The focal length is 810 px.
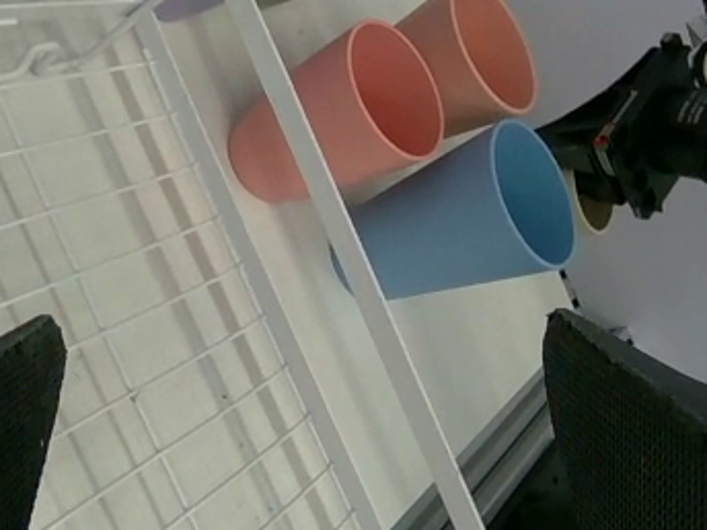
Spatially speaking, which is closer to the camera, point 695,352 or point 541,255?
point 541,255

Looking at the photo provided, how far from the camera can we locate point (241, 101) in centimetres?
47.7

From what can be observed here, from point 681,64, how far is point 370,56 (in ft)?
0.672

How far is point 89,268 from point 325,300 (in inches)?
6.32

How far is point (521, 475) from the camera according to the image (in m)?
0.584

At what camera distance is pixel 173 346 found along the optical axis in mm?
390

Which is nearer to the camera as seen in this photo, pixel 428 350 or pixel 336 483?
pixel 336 483

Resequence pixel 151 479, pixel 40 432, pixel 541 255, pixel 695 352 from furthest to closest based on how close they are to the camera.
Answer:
1. pixel 695 352
2. pixel 541 255
3. pixel 151 479
4. pixel 40 432

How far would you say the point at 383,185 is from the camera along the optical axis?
56.6 cm

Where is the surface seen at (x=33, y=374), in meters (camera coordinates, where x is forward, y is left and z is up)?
(0.131, 0.053, -0.018)

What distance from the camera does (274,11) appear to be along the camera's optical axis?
0.528 m

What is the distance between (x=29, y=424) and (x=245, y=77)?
1.262 feet

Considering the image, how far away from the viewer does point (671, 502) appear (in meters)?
0.099

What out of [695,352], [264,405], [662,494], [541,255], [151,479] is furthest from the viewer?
[695,352]

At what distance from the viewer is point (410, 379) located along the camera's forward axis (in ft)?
1.167

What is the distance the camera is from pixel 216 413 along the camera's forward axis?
39.6 centimetres

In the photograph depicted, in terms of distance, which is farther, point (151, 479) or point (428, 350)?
point (428, 350)

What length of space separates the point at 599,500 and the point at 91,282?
290 mm

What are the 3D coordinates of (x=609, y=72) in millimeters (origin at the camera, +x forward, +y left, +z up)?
(748, -235, 177)

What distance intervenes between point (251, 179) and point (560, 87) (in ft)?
1.412

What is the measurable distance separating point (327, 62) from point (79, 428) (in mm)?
207

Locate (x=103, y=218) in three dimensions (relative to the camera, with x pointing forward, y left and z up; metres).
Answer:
(0.379, 0.120, 0.022)

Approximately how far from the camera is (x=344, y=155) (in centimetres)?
40.5
